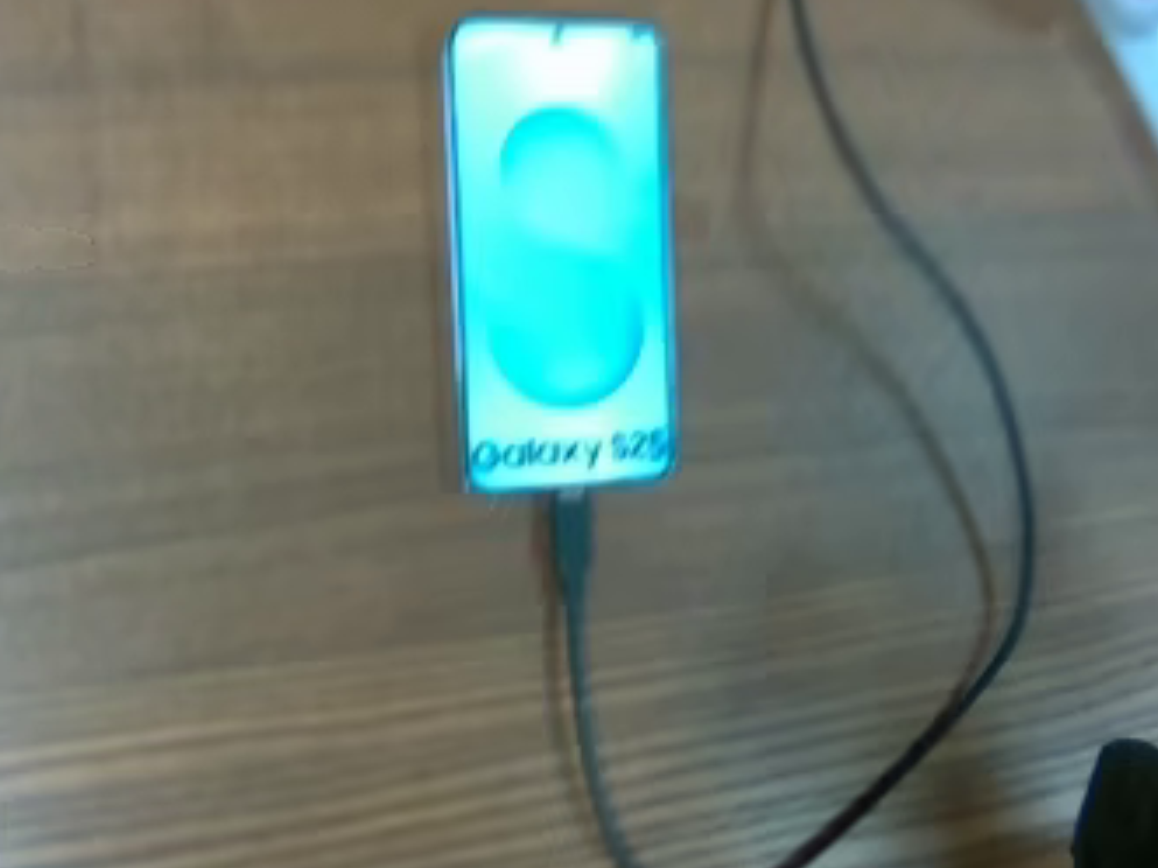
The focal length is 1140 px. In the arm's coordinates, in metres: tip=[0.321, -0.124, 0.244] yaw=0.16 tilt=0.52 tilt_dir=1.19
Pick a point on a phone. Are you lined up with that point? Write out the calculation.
Phone: pixel (554, 82)
Where the gripper would land: (298, 492)
Gap right in the image ≈ 0.076 m
Gap up in the image ≈ 0.127 m
Image right, in the arm's axes = (cos(yaw), sin(yaw)) = (cos(0.16), sin(0.16)) = (0.987, 0.159)
Image up, in the arm's axes = (-sin(yaw), cos(yaw)) = (-0.159, 0.987)
Move = gap right * image right + gap up * image up = 0.076 * (0.987, 0.159) + 0.127 * (-0.159, 0.987) = (0.055, 0.137) m
Target = tip + move = (0.321, -0.124) + (0.055, 0.137) = (0.376, 0.013) m
Length of the move = sqrt(0.055^2 + 0.137^2) = 0.148 m
Lined up (within 0.02 m)? 0.148 >= 0.02, so no
